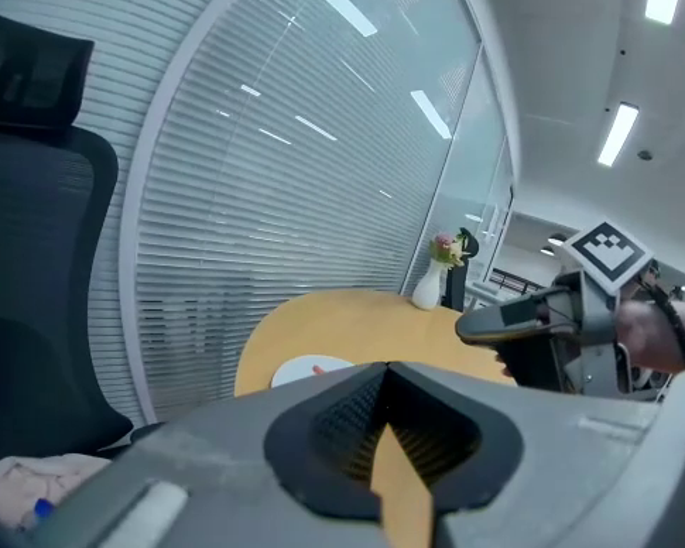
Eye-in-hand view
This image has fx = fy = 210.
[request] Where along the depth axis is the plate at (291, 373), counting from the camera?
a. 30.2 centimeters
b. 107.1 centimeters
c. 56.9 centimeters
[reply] a
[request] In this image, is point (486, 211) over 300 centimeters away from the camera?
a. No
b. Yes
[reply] a
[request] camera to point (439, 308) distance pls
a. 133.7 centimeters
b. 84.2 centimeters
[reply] b
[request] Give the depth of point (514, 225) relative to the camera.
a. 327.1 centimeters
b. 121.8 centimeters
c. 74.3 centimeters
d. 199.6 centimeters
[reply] a
